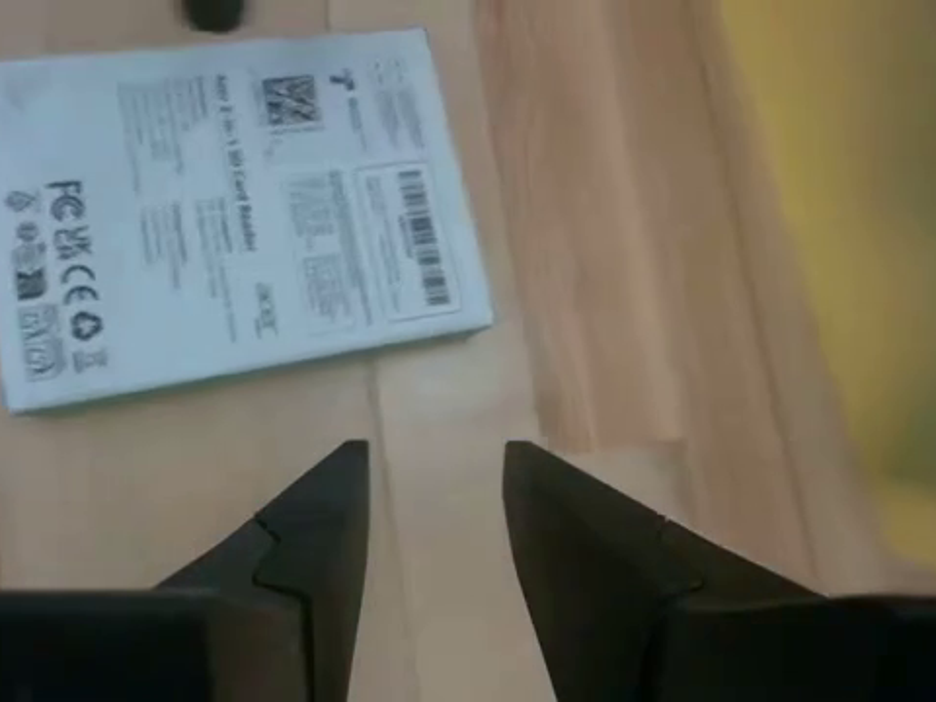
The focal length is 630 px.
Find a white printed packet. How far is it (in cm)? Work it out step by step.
Pixel: (231, 231)
Edges: (201, 48), (250, 370)
Span in pixels = sqrt((250 - 201)^2 + (370 - 48)^2) = 326 px
True span: about 8.2 cm
Distance from the camera = focal length * true span / span in pixels = 630 * 8.2 / 326 = 15.8 cm
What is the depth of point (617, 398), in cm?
18.2
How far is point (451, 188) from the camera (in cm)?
16.5
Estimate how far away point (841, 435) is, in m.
0.19
